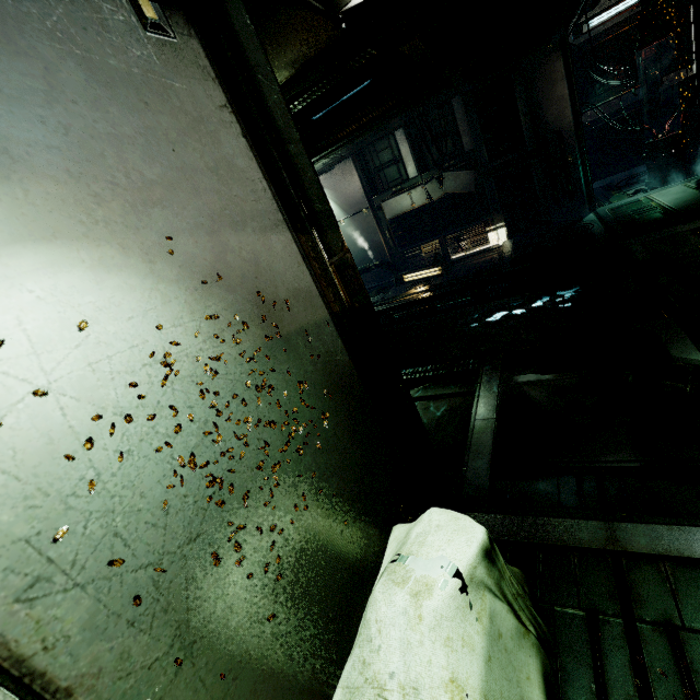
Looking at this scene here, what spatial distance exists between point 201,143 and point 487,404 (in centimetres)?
413

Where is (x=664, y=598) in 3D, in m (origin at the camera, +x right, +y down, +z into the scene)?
(1.48, 1.17, 1.65)

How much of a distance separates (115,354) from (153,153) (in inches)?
28.0

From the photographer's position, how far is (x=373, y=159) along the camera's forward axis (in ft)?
37.8

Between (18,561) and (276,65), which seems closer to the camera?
(18,561)

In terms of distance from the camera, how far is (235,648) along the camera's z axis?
1110 millimetres

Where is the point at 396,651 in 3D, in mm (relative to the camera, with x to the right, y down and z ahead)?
(142, 921, 1070)

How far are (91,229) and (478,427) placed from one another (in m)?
4.08

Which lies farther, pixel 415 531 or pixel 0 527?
pixel 415 531

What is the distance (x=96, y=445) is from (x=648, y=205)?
37.7 feet

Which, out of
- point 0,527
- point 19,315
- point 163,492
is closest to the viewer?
point 0,527

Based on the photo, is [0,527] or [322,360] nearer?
[0,527]

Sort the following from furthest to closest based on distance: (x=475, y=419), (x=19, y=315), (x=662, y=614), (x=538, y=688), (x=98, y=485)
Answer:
(x=475, y=419) > (x=662, y=614) > (x=538, y=688) > (x=98, y=485) > (x=19, y=315)

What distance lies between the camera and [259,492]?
1.30 metres

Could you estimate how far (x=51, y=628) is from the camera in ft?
2.52

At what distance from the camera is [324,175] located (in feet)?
40.6

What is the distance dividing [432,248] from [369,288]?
8.94 feet

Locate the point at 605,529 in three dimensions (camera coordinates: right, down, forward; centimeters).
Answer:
(147, 103, 201)

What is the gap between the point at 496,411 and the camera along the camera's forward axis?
4.25 m

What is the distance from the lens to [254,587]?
121 centimetres

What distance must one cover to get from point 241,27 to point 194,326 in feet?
5.18

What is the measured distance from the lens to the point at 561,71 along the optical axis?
347 inches

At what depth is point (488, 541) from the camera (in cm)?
124
